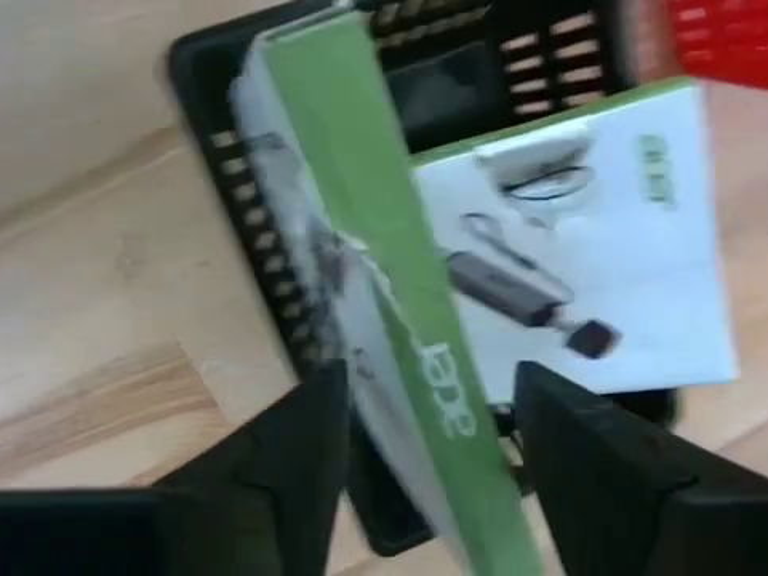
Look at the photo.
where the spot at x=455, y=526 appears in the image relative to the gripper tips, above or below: below
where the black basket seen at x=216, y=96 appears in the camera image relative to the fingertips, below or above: above
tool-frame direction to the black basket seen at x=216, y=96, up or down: up
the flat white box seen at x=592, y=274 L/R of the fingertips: right
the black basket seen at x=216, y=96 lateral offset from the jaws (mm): 47 left
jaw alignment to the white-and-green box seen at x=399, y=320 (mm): 8 left; 17 up
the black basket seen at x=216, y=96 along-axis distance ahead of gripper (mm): 24
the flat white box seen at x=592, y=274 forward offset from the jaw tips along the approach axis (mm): 35
